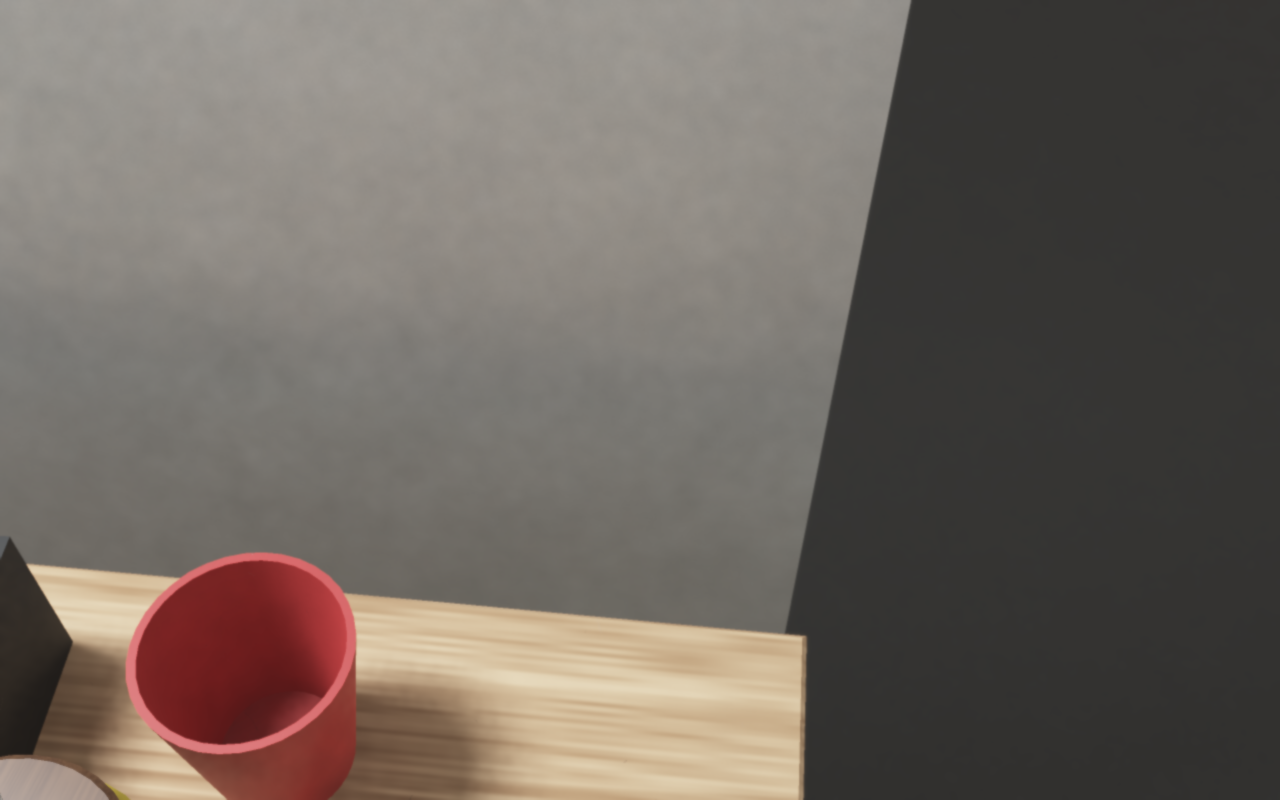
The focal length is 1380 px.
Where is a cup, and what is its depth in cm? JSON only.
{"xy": [251, 676], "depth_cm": 51.7}
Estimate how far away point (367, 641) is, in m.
0.548
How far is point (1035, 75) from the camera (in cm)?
201.9
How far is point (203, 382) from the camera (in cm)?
68.0
